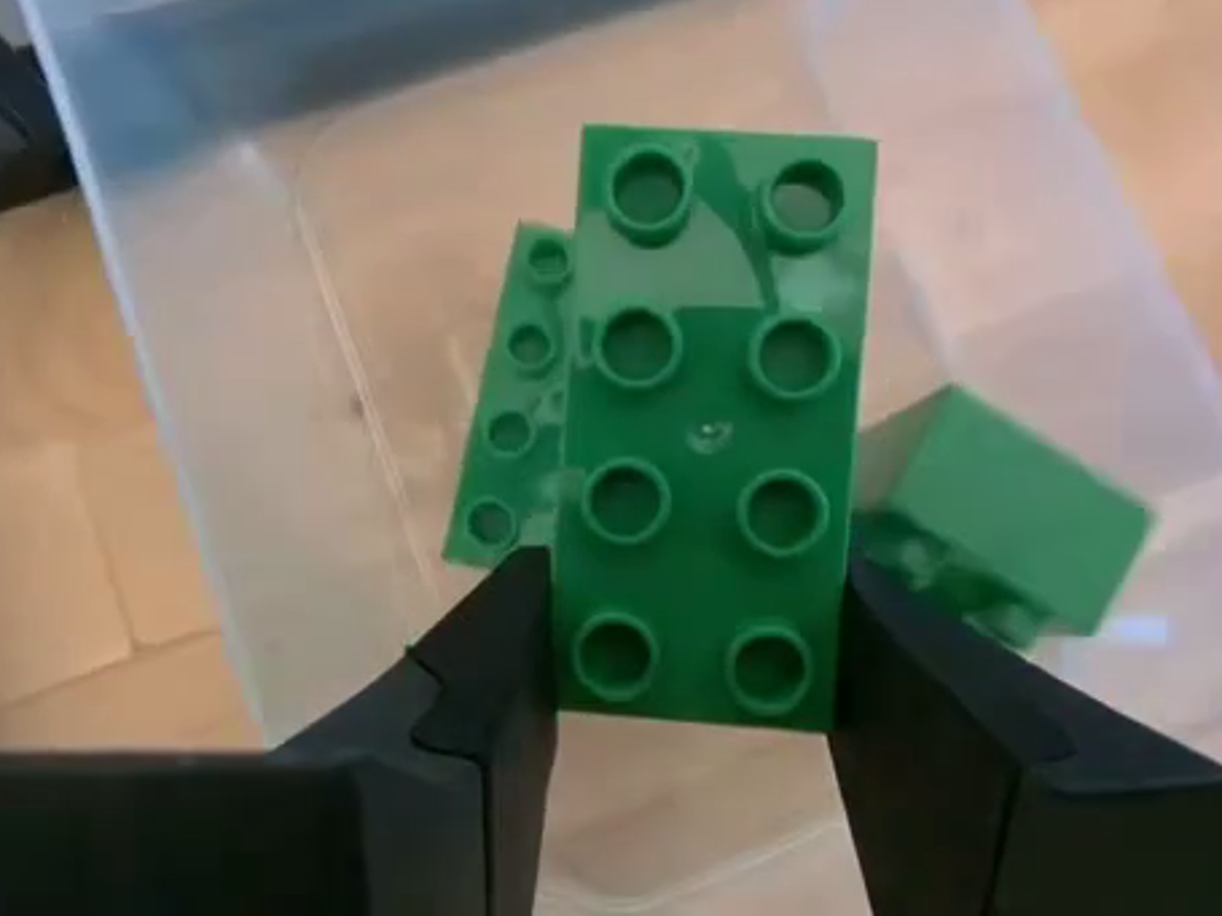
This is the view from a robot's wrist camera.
### Can you tell whether the green block at column 723, row 216 is broader than 2 centimeters?
yep

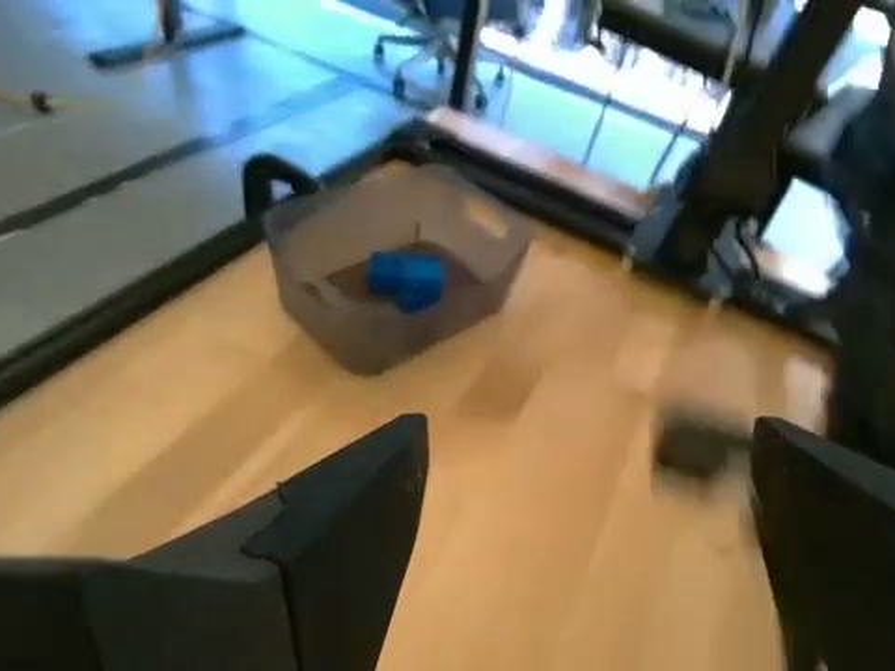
### Can you tell whether the grey bin at column 411, row 204 is broader than 10 centimeters?
yep

